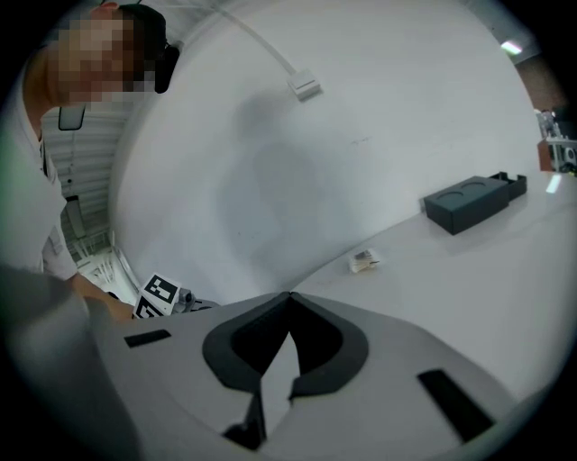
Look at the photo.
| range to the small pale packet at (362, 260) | 321 mm |
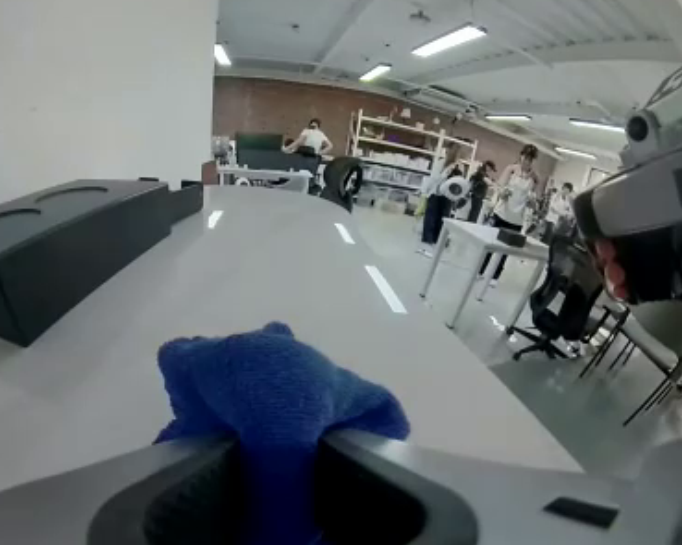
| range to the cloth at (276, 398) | 88 mm |
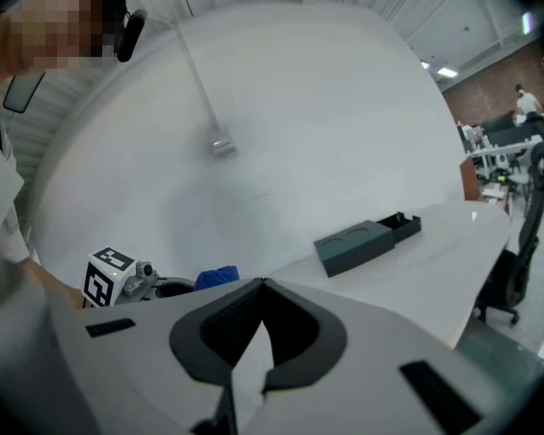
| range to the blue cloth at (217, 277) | 190 mm |
